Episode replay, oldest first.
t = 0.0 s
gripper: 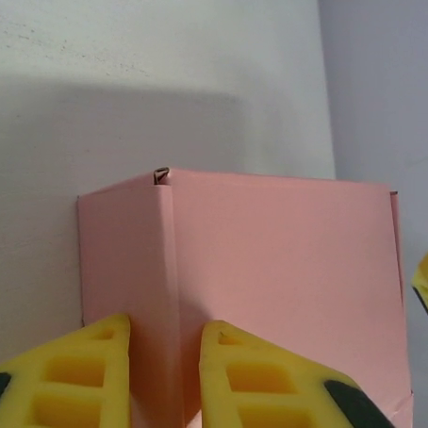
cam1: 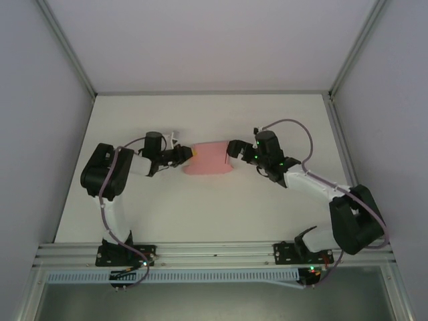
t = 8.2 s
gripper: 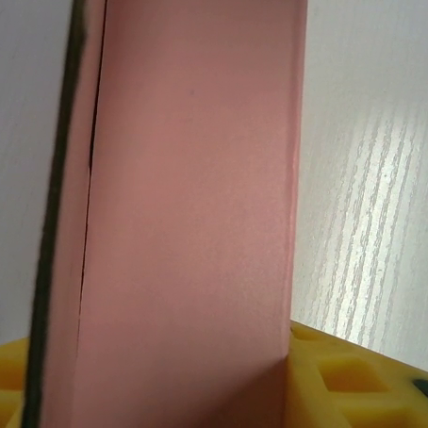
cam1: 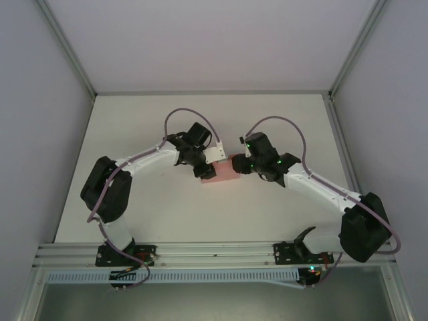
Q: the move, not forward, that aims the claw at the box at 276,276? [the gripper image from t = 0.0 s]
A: right: 2.7 cm, up: 0.8 cm
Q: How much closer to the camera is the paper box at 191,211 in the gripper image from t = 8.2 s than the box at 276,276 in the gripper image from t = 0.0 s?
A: 3.1 cm
